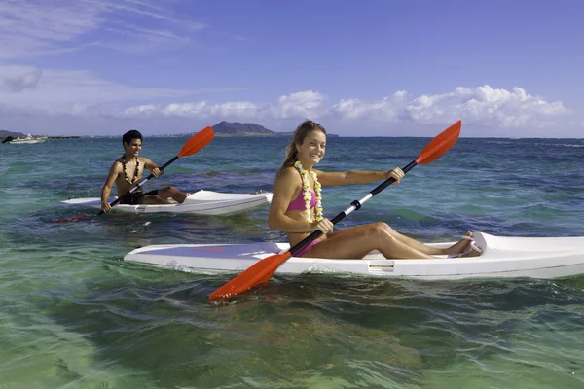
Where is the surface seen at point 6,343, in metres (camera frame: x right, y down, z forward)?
(-2.03, 1.06, 3.45)

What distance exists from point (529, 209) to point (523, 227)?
200 cm

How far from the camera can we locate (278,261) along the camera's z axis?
14.9 feet

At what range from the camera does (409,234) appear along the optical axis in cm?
768

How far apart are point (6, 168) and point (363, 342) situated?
2110 centimetres

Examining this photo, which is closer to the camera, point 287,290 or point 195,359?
point 195,359

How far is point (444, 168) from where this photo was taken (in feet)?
70.3

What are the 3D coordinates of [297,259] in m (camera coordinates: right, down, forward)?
(0.05, 0.63, 4.72)

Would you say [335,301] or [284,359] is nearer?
[284,359]

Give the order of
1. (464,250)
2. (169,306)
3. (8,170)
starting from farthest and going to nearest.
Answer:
(8,170)
(464,250)
(169,306)

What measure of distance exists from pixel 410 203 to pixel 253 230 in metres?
4.38

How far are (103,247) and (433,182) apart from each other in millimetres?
11592

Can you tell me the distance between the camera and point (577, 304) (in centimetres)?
424

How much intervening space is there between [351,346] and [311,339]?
297mm

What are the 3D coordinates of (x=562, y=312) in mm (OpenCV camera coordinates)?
(2277, 997, 4082)

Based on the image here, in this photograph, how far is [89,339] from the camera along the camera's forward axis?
3533 millimetres

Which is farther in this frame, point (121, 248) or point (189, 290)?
point (121, 248)

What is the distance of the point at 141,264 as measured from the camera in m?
5.27

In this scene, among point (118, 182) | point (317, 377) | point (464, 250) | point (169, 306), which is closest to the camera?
point (317, 377)

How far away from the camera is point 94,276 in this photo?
510 centimetres

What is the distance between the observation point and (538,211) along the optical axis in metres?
9.79

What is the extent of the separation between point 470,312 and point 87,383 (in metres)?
2.98

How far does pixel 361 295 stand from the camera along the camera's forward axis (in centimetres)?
448
